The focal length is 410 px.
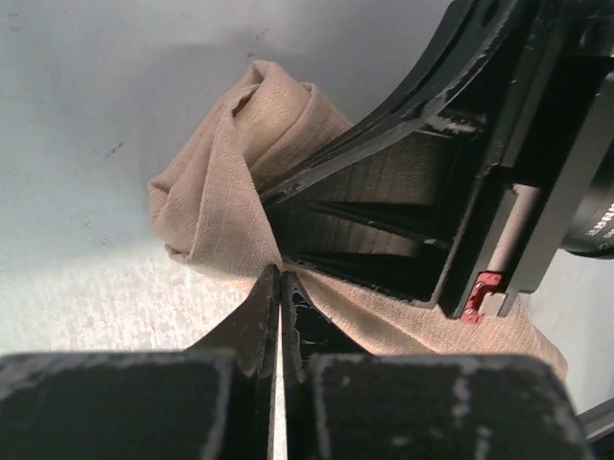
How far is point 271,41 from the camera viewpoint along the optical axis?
15.8 centimetres

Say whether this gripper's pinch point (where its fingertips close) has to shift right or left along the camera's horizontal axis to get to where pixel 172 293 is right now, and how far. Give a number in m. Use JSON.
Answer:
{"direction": "left", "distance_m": 0.047}

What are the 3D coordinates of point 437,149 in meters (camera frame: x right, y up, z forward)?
(0.043, 0.027, 0.139)

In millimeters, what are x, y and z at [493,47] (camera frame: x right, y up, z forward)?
(51, 51, 116)

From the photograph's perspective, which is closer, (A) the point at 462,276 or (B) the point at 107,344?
(A) the point at 462,276

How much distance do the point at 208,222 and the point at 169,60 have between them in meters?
0.061

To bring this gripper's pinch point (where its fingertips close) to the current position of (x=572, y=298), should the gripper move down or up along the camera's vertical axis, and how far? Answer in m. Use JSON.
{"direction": "down", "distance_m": 0.031}

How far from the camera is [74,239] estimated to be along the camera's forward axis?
0.146m

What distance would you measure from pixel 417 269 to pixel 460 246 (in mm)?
19

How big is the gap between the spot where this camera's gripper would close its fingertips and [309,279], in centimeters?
2.0

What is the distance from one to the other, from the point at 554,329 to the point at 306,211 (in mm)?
252

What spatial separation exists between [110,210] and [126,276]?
27mm

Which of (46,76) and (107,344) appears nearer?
(46,76)

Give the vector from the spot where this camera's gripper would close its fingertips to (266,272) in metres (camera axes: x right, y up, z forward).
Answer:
(-0.005, 0.004, -0.011)

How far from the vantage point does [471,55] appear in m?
0.121

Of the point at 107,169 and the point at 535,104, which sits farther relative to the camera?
the point at 107,169

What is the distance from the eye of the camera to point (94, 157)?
14.2cm

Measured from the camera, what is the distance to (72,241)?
0.480 ft

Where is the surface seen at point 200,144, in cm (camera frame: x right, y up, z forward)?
(-3.7, 2.9, 14.0)

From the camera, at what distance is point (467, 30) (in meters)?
0.133

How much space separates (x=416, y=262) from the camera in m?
0.152

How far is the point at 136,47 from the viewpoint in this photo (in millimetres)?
139

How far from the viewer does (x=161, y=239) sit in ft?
0.497

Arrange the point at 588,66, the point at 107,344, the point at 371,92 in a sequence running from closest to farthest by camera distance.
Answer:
1. the point at 588,66
2. the point at 107,344
3. the point at 371,92

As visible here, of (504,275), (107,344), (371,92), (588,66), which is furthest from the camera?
(371,92)

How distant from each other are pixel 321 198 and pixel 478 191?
0.166ft

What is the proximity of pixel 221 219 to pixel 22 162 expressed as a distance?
70 mm
